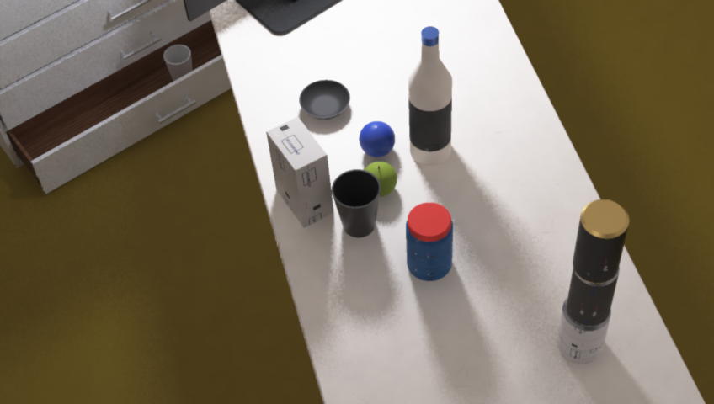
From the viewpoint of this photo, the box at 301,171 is 6.3 feet away.
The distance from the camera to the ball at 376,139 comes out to 6.9 feet.
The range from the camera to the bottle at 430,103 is 6.5 feet.
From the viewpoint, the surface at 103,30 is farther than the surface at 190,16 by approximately 2.1 feet.
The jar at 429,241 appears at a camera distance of 6.2 feet.
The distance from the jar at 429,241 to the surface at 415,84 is 0.9 feet.
